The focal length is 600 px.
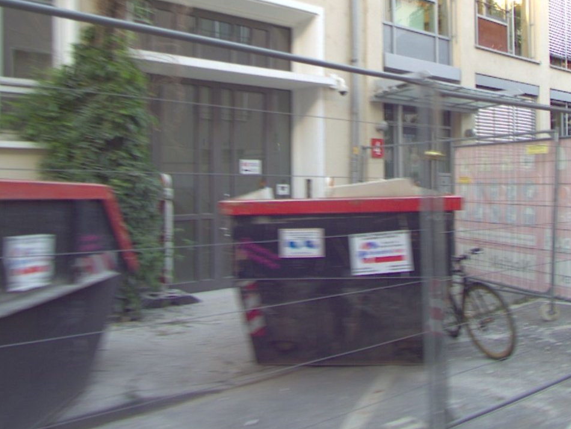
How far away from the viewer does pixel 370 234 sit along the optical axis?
4.52 m

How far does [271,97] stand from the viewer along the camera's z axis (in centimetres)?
900

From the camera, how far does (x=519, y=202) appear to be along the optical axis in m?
7.36

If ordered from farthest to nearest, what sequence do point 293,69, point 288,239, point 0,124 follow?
point 293,69 → point 0,124 → point 288,239

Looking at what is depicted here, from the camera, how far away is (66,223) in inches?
156

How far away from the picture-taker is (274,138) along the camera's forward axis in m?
9.04

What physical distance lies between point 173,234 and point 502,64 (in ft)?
27.0

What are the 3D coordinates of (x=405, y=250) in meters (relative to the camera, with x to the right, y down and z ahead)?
(2.08, 0.59, 10.44)

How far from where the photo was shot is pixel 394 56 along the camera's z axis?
9.93m

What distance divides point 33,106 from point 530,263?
598 cm

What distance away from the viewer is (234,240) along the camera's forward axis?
4.49m

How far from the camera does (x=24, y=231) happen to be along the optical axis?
3441mm

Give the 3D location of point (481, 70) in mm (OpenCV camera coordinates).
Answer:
(3893, -2757, 11692)

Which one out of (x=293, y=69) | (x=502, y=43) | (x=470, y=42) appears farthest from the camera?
(x=502, y=43)

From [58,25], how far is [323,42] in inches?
155

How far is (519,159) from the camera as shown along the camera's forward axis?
7.36 metres

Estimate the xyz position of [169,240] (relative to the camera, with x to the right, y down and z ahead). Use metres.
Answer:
(-1.42, 0.30, 7.41)

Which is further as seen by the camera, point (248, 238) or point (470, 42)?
point (470, 42)

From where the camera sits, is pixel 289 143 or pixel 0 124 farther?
pixel 289 143

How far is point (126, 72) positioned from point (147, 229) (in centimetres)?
172

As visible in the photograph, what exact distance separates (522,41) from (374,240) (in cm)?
1100

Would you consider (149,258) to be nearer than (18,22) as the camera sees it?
Yes

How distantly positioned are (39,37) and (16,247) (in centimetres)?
541
